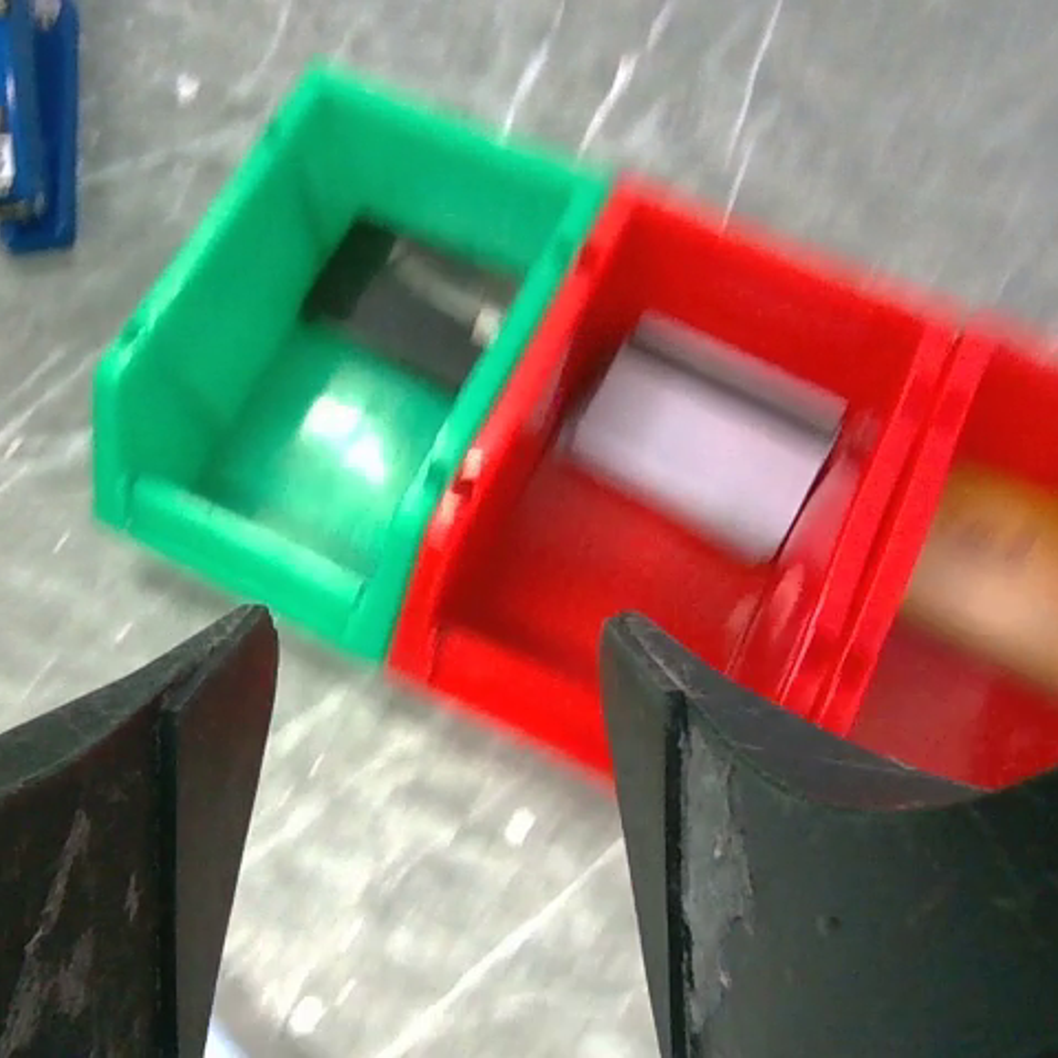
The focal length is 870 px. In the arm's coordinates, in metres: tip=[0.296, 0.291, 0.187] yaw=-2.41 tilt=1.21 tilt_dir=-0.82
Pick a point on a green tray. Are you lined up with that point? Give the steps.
Green tray: at (270, 452)
Spot straight below the gripper: (485, 713)
Offset right in the picture ≈ -0.088 m
Offset up in the picture ≈ 0.106 m
Picture right, in the arm's axes = (cos(yaw), sin(yaw)) = (cos(-2.41), sin(-2.41)) = (-0.744, -0.668)
Picture up, in the arm's axes = (-sin(yaw), cos(yaw)) = (0.668, -0.744)
Move = offset right × picture right + offset up × picture up = -0.088 × (-0.744, -0.668) + 0.106 × (0.668, -0.744) = (0.136, -0.020) m
Goal = tip + move = (0.296, 0.291) + (0.136, -0.020) = (0.432, 0.271) m
Length of the move = √(0.136² + (-0.020)²) = 0.137 m
Lined up (within 0.02 m)? 0.137 ≥ 0.02, so no
